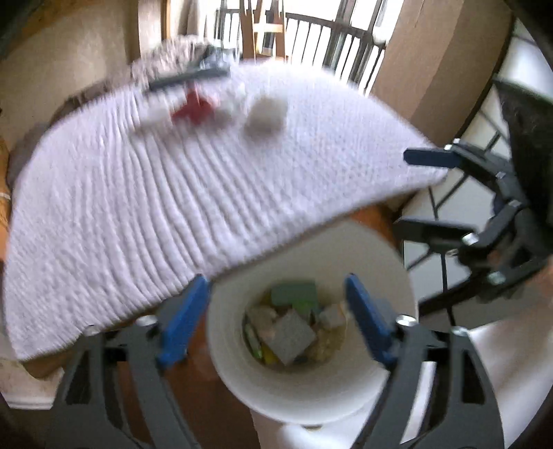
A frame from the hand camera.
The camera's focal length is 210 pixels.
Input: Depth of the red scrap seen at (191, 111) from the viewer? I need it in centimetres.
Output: 18.2 centimetres
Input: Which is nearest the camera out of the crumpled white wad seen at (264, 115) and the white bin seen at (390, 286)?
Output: the crumpled white wad
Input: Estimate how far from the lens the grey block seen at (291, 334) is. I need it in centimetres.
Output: 31.0 centimetres
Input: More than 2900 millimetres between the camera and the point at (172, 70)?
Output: no
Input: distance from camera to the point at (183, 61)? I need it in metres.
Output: 1.274 metres
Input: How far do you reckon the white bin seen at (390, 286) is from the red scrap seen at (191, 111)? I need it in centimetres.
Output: 33.3 centimetres
